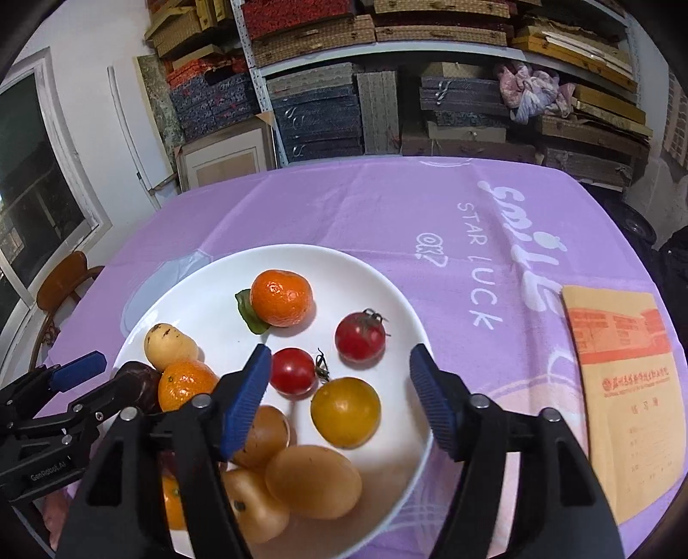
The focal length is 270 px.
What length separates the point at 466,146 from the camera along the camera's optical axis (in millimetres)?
910

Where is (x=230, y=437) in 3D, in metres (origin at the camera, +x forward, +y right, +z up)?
(0.065, -0.033, -0.046)

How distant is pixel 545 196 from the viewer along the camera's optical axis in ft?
0.950

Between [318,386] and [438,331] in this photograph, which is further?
[438,331]

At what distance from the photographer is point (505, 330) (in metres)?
0.171

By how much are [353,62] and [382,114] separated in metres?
0.284

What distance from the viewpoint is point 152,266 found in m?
0.347

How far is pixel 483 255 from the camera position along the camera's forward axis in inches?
9.07

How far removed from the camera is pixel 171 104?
1039 mm

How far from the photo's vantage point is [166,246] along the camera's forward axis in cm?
38.3

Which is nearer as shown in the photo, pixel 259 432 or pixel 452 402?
pixel 452 402

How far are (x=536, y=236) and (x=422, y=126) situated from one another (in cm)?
101.6

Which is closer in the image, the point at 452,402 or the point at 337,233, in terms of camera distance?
the point at 452,402

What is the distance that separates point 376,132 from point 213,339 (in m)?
1.125

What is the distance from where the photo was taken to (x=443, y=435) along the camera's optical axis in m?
0.070

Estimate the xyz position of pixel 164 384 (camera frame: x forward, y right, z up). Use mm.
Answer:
(136, -115, -66)

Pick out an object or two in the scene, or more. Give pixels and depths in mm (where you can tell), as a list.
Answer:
- yellow tomato (345, 411): 116 mm
- white plate (207, 293): 231 mm
- red tomato (293, 371): 148 mm
- brown paper envelope (624, 387)

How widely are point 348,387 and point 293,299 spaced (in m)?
0.077
